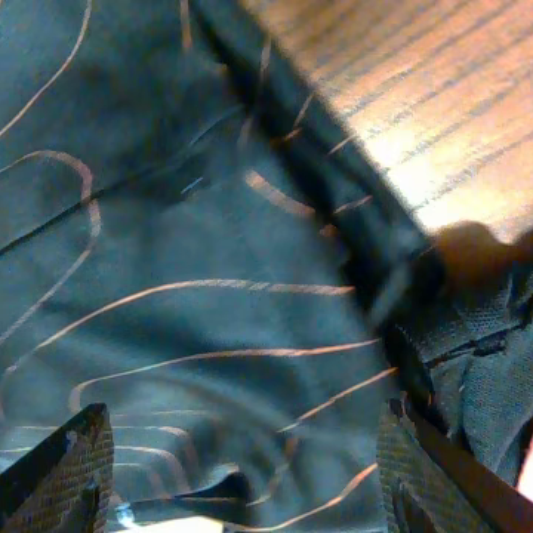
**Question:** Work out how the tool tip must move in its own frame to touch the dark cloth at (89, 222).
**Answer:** About 4.1 cm to the left, 2.8 cm up and 5.0 cm forward.

